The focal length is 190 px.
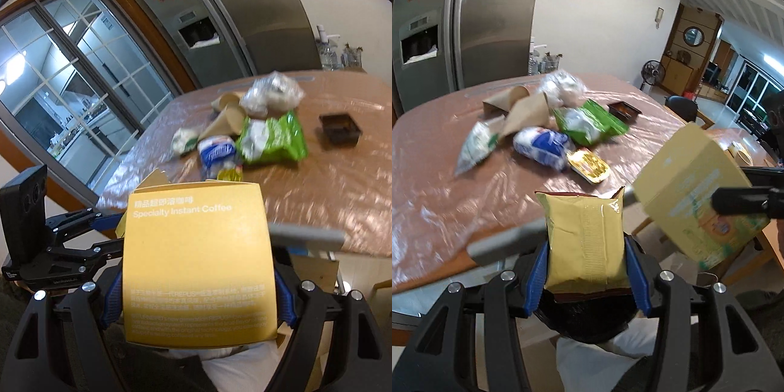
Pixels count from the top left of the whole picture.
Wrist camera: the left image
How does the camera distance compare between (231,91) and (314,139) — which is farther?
(231,91)

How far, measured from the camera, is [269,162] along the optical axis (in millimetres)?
234

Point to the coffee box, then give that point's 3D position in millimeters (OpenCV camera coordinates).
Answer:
(199, 265), at (1, 31, 80)

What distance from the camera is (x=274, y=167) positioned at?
0.23 metres

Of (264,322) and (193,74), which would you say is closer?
(264,322)

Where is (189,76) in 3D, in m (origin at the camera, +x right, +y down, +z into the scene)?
(-0.053, -0.920, 1.209)

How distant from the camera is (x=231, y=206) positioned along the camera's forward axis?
9.1 cm

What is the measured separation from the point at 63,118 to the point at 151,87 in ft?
8.91

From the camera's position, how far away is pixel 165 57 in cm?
108.6

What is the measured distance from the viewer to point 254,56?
2.789ft

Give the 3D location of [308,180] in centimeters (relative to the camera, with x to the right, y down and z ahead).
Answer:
(13.3, -2.0, 19.0)

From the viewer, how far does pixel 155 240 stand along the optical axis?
87mm

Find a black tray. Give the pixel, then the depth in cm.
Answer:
[341,129], 20.1 cm

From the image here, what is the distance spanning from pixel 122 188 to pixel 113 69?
175.2cm

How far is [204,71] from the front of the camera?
3.622ft

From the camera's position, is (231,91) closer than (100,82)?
Yes

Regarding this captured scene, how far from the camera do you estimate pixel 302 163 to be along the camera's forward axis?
0.21 metres

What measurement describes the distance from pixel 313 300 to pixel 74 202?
0.96 m

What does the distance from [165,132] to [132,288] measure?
43.1 cm
